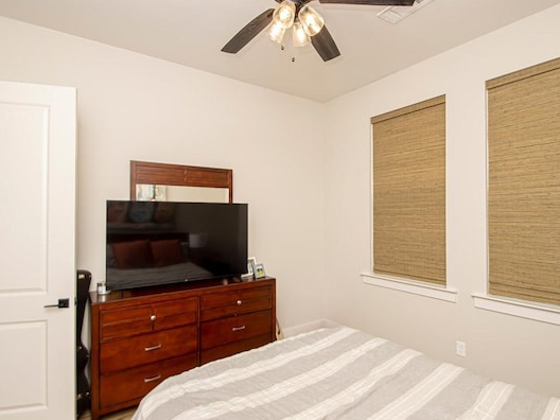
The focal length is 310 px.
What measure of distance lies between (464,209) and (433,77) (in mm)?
1226

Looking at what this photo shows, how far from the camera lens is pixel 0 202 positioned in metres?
2.00

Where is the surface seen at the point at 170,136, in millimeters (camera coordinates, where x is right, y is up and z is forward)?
(-1040, 698, 2949)

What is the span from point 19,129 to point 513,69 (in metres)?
3.48

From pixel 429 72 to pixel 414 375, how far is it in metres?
2.55

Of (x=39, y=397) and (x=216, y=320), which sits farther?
(x=216, y=320)

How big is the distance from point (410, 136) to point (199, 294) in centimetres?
245

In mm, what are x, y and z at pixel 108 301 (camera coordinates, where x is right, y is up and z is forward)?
(-1232, -662, 2237)

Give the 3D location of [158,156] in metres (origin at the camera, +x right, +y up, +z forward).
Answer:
(-1.12, 0.50, 2.88)

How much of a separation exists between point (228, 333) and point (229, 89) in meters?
2.44

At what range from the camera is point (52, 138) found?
6.90 ft

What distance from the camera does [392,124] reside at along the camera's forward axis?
3.15m

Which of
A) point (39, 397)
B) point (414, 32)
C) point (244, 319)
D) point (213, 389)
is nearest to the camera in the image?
point (213, 389)

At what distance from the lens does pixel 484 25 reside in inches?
90.6

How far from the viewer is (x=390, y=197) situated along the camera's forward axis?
10.4ft

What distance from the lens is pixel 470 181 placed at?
251cm

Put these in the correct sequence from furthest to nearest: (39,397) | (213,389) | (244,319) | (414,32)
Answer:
(244,319) > (414,32) > (39,397) > (213,389)

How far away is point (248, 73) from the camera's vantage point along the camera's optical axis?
10.4ft

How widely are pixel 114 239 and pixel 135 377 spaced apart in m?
1.05

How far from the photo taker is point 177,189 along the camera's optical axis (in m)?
2.91

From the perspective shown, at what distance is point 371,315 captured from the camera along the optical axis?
330cm

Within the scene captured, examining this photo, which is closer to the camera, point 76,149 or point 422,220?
point 76,149

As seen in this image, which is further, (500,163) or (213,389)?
(500,163)
